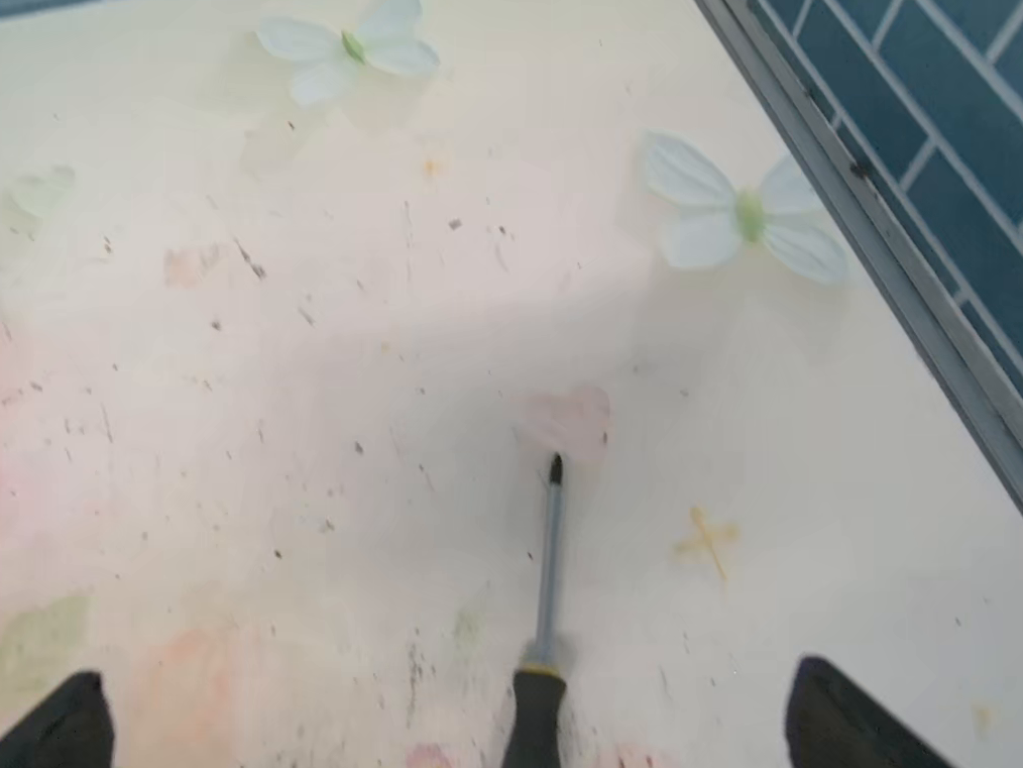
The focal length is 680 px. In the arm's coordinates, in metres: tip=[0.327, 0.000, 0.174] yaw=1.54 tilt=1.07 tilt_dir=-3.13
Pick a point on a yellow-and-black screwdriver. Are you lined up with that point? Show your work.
Yellow-and-black screwdriver: at (535, 737)
Where the gripper would land if lowered vertically: (479, 755)
Offset right in the image ≈ 0.018 m
Offset up in the image ≈ 0.005 m
Image right, in the arm's axes = (cos(yaw), sin(yaw)) = (cos(1.54), sin(1.54)) = (0.031, 1.000)
Image up, in the arm's axes = (-sin(yaw), cos(yaw)) = (-1.000, 0.031)
Move = offset right × image right + offset up × image up = 0.018 × (0.031, 1.000) + 0.005 × (-1.000, 0.031) = (-0.004, 0.018) m
New position = tip + move = (0.327, 0.000) + (-0.004, 0.018) = (0.323, 0.018) m
Length of the move = √((-0.004)² + 0.018²) = 0.018 m
Lined up (within 0.02 m)? 0.018 < 0.02, so yes
